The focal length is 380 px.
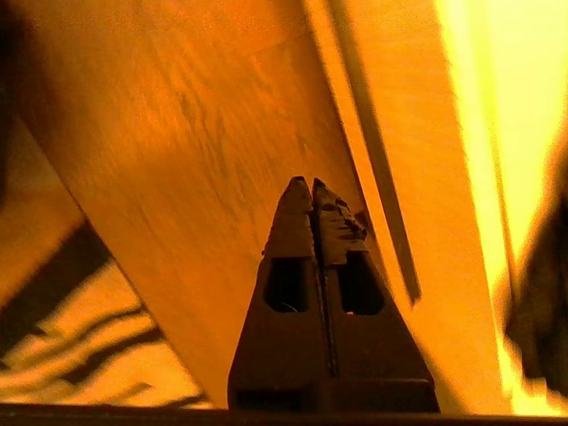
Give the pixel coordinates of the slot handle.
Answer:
(385, 178)

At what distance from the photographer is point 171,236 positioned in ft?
2.205

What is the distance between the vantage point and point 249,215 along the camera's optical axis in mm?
687

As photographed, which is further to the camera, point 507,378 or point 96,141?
point 96,141

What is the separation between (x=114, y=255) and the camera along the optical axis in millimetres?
660

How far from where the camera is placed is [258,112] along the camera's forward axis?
632 millimetres

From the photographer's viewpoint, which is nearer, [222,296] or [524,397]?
[524,397]

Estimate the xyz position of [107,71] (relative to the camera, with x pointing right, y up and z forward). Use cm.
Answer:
(-27.3, 21.9, 57.9)

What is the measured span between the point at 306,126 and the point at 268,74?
10.5cm

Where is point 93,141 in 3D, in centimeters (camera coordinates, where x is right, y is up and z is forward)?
(-30.7, 11.6, 60.2)

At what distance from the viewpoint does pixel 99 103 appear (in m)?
0.590

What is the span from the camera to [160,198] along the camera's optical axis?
25.53 inches

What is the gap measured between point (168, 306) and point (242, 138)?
343mm

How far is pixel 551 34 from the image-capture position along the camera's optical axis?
231mm

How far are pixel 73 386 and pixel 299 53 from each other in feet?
2.394

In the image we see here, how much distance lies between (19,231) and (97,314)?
0.195m

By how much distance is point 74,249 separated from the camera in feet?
2.104
